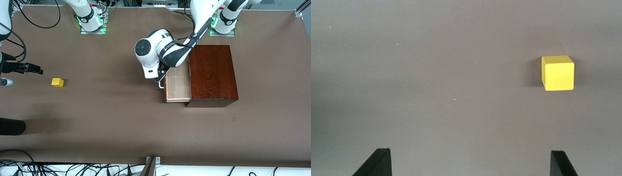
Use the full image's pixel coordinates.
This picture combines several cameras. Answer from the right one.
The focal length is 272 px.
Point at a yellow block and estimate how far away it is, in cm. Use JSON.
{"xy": [557, 72], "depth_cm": 46.2}
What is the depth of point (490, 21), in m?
0.492
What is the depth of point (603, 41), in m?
0.493
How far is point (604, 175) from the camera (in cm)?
57.4
